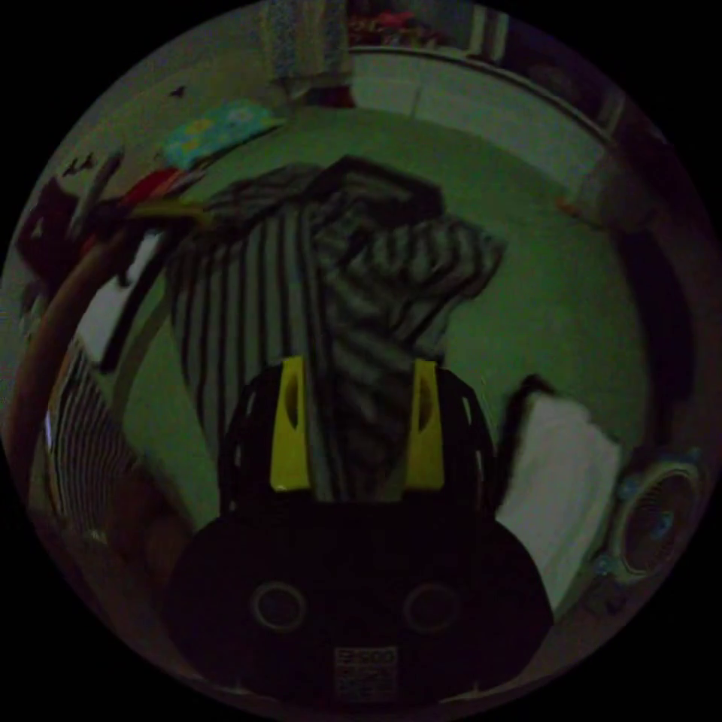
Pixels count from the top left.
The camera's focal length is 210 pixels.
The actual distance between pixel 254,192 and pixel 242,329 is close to 32.7 centimeters.
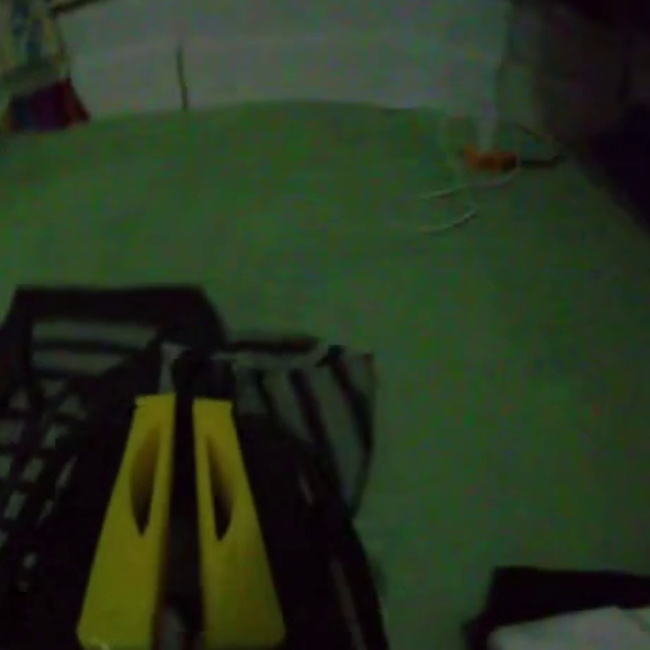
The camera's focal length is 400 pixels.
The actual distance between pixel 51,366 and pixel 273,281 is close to 27.1 centimeters.
